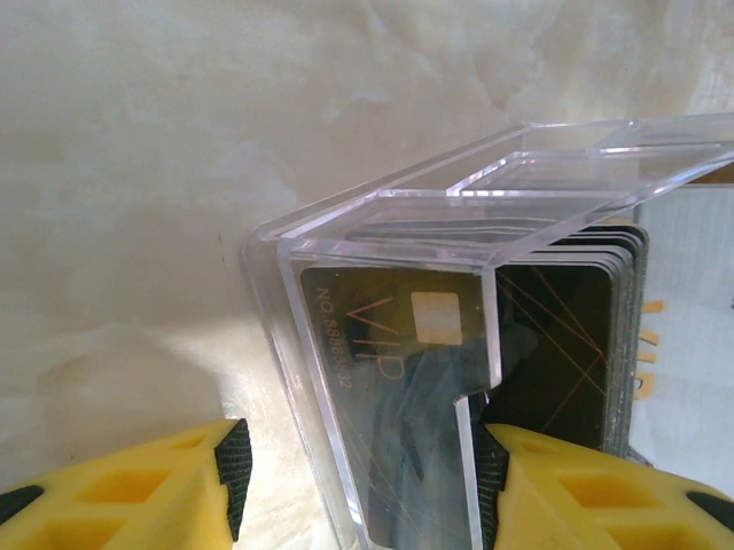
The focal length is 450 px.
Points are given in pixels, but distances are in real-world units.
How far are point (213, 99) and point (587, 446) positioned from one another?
0.09 meters

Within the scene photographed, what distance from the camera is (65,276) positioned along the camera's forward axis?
0.07 metres

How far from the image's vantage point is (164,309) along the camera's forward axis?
0.08 meters

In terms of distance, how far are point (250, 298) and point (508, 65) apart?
3.73 inches

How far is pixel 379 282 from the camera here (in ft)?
0.25

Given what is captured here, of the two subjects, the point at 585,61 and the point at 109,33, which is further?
the point at 585,61

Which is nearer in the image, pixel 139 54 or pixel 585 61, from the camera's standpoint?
pixel 139 54

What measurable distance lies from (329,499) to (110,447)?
0.202 ft

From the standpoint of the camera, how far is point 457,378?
77 millimetres

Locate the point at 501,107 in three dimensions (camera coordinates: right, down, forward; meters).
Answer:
(0.040, -0.048, 0.126)

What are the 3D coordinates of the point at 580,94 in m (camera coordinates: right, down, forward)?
(0.074, -0.061, 0.149)

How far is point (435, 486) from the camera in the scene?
9.3 centimetres

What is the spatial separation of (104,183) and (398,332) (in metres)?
0.06

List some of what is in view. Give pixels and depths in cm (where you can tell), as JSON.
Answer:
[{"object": "credit cards", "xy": [390, 378], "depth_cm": 8.6}, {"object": "clear plastic case", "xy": [459, 206]}]

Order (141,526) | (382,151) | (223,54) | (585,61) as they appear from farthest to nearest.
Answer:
(585,61)
(382,151)
(223,54)
(141,526)

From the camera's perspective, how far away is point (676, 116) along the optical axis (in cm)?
19.7

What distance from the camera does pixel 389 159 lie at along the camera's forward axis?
107 millimetres

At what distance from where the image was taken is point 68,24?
0.07 m
